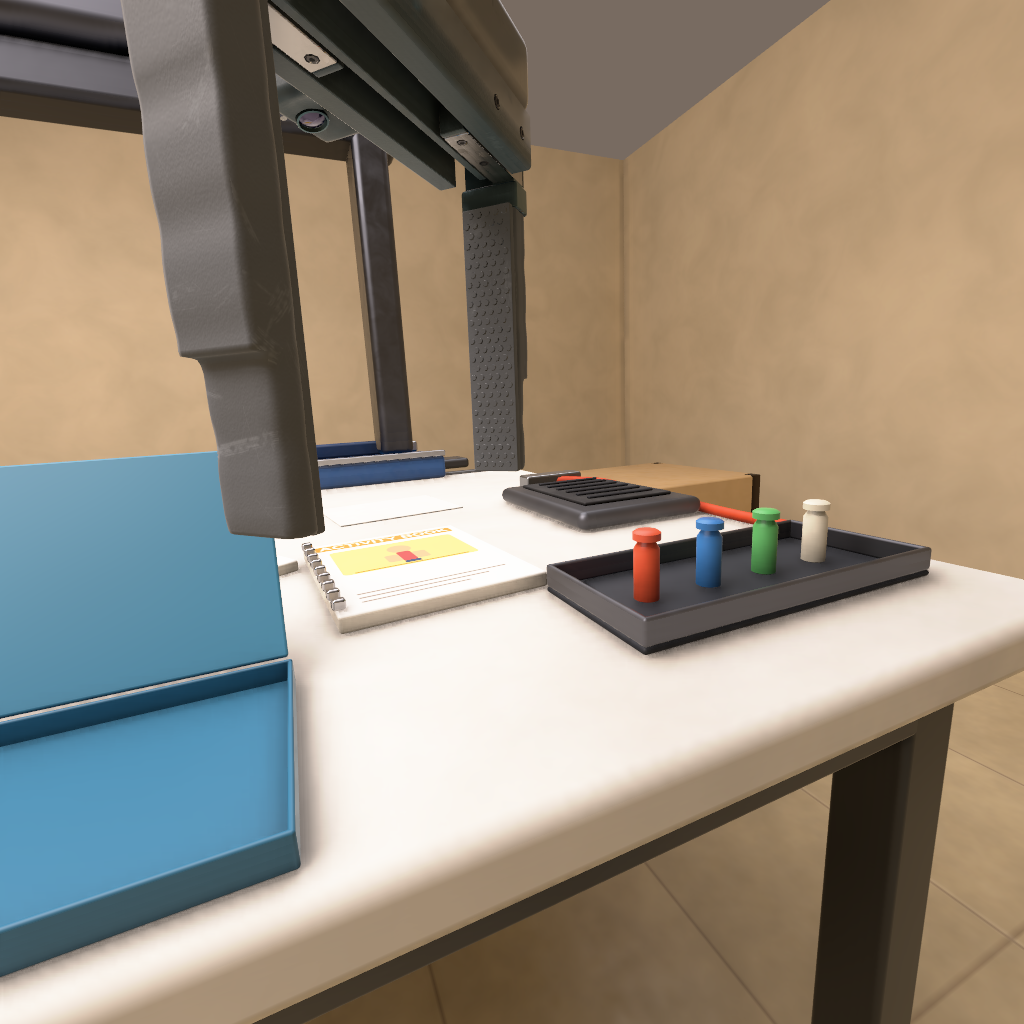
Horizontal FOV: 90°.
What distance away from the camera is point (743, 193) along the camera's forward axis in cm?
325.9

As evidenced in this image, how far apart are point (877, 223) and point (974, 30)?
72.0 cm

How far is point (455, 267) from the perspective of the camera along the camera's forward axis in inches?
152.45

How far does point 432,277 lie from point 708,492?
8.886 ft

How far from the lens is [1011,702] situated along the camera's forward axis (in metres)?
1.485

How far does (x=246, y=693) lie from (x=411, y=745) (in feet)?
0.422

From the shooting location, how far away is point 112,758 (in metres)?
0.270

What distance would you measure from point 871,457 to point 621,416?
7.318 feet

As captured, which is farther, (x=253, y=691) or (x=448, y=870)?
(x=253, y=691)

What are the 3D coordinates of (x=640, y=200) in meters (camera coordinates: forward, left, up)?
(4.144, -1.046, 2.535)

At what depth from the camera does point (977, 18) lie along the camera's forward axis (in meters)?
2.129

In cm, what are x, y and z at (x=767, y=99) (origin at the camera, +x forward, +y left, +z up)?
(302.9, -152.0, 245.4)

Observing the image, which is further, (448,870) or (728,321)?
(728,321)

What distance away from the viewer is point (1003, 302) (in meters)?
2.167

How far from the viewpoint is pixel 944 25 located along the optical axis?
223.1cm

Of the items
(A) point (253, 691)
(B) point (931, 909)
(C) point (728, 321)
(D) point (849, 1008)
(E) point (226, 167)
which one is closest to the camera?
(E) point (226, 167)

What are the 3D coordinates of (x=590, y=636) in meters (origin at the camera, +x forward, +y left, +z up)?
(0.392, -0.060, -0.096)

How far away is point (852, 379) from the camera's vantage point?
2781mm

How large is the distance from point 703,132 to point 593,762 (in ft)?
14.476

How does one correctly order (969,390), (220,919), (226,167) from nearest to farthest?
(226,167)
(220,919)
(969,390)

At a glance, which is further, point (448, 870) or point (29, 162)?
point (29, 162)

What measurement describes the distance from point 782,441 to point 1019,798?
242.0 cm

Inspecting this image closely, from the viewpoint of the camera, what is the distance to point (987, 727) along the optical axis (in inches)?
54.45
